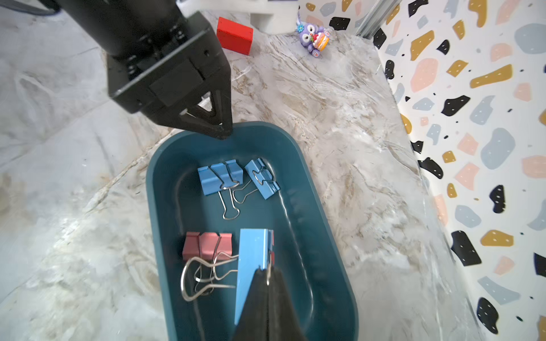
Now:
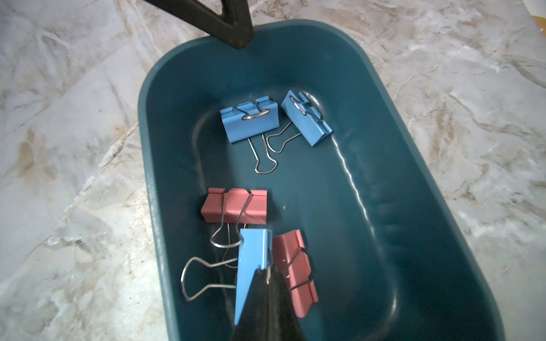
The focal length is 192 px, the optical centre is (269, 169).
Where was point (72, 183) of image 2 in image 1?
[54, 227]
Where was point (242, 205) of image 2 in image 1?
[214, 246]
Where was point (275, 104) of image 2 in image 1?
[241, 170]
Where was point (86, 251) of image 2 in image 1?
[68, 291]
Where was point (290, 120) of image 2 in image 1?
[250, 179]
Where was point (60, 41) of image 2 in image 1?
[42, 88]
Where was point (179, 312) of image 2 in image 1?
[175, 329]
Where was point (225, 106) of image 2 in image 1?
[201, 165]
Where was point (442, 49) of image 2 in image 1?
[351, 133]
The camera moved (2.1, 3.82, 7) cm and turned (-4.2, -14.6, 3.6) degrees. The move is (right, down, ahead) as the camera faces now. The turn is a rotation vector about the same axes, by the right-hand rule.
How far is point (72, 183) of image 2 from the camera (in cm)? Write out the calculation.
Same point in image 1: (54, 227)
Lens distortion: small
Without the rotation = (54, 227) rotated by (4.2, 14.6, -3.6) degrees = (146, 211)
Parallax in x = 146 - 72 = 74 px
Pixels from centre = 146 - 269 = -123 px
Depth = (focal length × move right - pixels from centre × move ahead) / parallax = (192 × 2.1 - (-123) × 7) / 74 = (403.2 - (-861)) / 74 = 1264.2 / 74 = 17.1 cm
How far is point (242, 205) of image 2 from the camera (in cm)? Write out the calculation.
Same point in image 1: (214, 246)
Lens distortion: small
Without the rotation = (214, 246) rotated by (4.2, 14.6, -3.6) degrees = (269, 229)
Parallax in x = 269 - 242 = 27 px
Pixels from centre = 269 - 269 = 0 px
Depth = (focal length × move right - pixels from centre × move ahead) / parallax = (192 × 2.1 - 0 × 7) / 27 = (403.2 - 0) / 27 = 403.2 / 27 = 14.9 cm
